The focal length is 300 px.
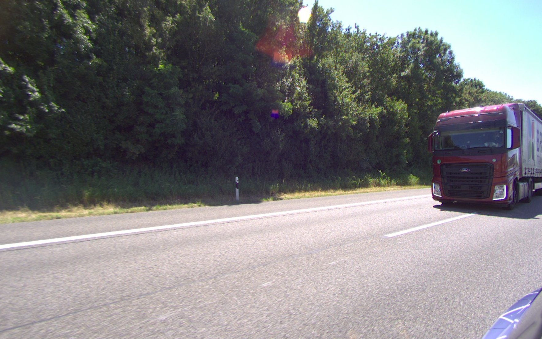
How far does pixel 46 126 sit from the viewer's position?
38.4 feet

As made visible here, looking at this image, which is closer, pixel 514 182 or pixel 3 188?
pixel 3 188

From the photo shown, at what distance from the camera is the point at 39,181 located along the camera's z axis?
36.5 ft

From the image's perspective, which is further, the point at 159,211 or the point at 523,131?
the point at 523,131

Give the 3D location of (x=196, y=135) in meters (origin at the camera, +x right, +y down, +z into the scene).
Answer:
(-3.59, -1.56, 14.44)

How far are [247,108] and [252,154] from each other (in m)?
2.69

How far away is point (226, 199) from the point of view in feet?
42.1

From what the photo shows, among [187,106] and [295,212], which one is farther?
[187,106]

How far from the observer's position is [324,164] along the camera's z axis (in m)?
22.5

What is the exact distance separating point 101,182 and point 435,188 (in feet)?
43.3

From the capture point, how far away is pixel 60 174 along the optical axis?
38.8 feet

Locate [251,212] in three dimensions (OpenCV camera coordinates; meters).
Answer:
(-0.60, 1.29, 9.45)

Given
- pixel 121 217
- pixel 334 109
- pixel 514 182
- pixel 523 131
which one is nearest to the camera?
pixel 121 217

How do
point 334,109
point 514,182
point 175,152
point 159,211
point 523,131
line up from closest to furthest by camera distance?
point 159,211 < point 514,182 < point 523,131 < point 175,152 < point 334,109

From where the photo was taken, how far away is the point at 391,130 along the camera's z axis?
2718cm

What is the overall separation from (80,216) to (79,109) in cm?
609

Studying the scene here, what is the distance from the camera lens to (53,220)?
25.8 feet

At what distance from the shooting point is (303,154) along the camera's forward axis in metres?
20.9

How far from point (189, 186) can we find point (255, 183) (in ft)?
12.9

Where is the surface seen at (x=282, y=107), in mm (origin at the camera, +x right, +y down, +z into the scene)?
(656, -3496, 17697)

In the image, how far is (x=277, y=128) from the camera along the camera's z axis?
19.2 meters

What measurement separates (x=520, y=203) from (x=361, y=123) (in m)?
12.4

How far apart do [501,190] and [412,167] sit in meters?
19.8
